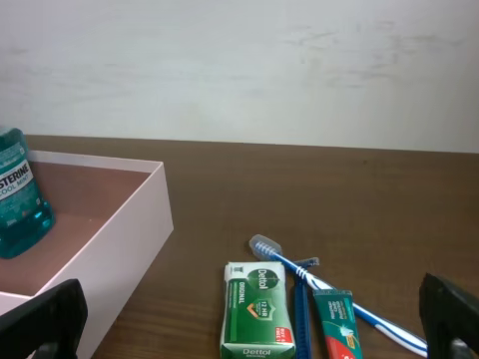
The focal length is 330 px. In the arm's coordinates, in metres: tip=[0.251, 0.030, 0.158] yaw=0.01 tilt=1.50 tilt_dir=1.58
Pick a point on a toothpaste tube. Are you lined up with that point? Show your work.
Toothpaste tube: pixel (335, 324)
Going straight down, the gripper lands: below the picture
Offset right in the picture ~ 0.072 m
Offset up in the picture ~ 0.103 m
Picture right, in the arm's axes = (cos(yaw), sin(yaw)) = (cos(0.01), sin(0.01)) = (1.000, 0.010)
Picture up, in the arm's axes = (-sin(yaw), cos(yaw)) = (-0.010, 1.000)
Move = offset right * picture right + offset up * picture up = 0.072 * (1.000, 0.010) + 0.103 * (-0.010, 1.000) = (0.071, 0.104) m
Target = tip + move = (0.251, 0.030) + (0.071, 0.104) = (0.322, 0.134) m
Length of the move = sqrt(0.071**2 + 0.104**2) = 0.126 m
Lined up (within 0.02 m)? 0.126 >= 0.02, so no
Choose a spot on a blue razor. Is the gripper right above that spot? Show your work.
Blue razor: pixel (300, 305)
Going straight down, the gripper lands: below the picture
Offset right in the picture ~ 0.048 m
Offset up in the picture ~ 0.126 m
Picture right, in the arm's axes = (cos(yaw), sin(yaw)) = (cos(0.01), sin(0.01)) = (1.000, 0.010)
Picture up, in the arm's axes = (-sin(yaw), cos(yaw)) = (-0.010, 1.000)
Move = offset right * picture right + offset up * picture up = 0.048 * (1.000, 0.010) + 0.126 * (-0.010, 1.000) = (0.047, 0.126) m
Target = tip + move = (0.251, 0.030) + (0.047, 0.126) = (0.298, 0.156) m
Length of the move = sqrt(0.047**2 + 0.126**2) = 0.134 m
Lined up (within 0.02 m)? 0.134 >= 0.02, so no
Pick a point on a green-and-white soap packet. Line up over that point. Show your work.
Green-and-white soap packet: pixel (259, 309)
Going straight down, the gripper lands: below the picture
Offset right in the picture ~ 0.012 m
Offset up in the picture ~ 0.108 m
Picture right, in the arm's axes = (cos(yaw), sin(yaw)) = (cos(0.01), sin(0.01)) = (1.000, 0.010)
Picture up, in the arm's axes = (-sin(yaw), cos(yaw)) = (-0.010, 1.000)
Move = offset right * picture right + offset up * picture up = 0.012 * (1.000, 0.010) + 0.108 * (-0.010, 1.000) = (0.011, 0.108) m
Target = tip + move = (0.251, 0.030) + (0.011, 0.108) = (0.262, 0.138) m
Length of the move = sqrt(0.011**2 + 0.108**2) = 0.109 m
Lined up before moving (within 0.02 m)? 0.109 >= 0.02, so no
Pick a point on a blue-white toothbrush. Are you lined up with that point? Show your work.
Blue-white toothbrush: pixel (362, 314)
Going straight down, the gripper lands: below the picture
Offset right in the picture ~ 0.102 m
Offset up in the picture ~ 0.122 m
Picture right, in the arm's axes = (cos(yaw), sin(yaw)) = (cos(0.01), sin(0.01)) = (1.000, 0.010)
Picture up, in the arm's axes = (-sin(yaw), cos(yaw)) = (-0.010, 1.000)
Move = offset right * picture right + offset up * picture up = 0.102 * (1.000, 0.010) + 0.122 * (-0.010, 1.000) = (0.101, 0.123) m
Target = tip + move = (0.251, 0.030) + (0.101, 0.123) = (0.352, 0.153) m
Length of the move = sqrt(0.101**2 + 0.123**2) = 0.159 m
Lined up (within 0.02 m)? 0.159 >= 0.02, so no
